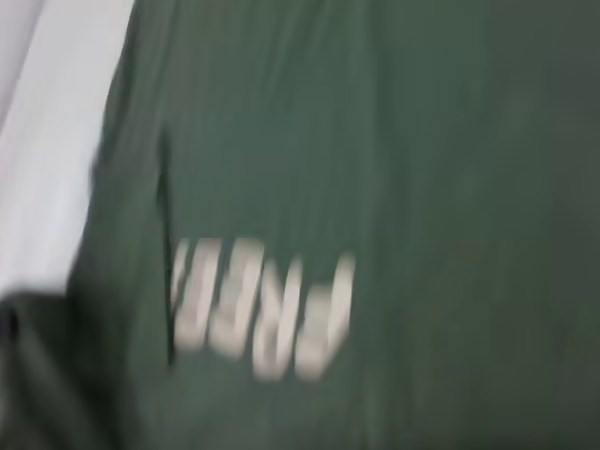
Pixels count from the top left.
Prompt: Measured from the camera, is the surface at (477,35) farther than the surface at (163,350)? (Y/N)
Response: N.

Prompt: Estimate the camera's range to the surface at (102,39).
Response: 61 centimeters.

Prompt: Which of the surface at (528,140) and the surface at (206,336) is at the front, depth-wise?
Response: The surface at (528,140).

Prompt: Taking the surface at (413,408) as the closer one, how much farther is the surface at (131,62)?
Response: 27 centimeters.

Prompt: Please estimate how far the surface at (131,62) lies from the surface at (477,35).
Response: 34 centimeters.

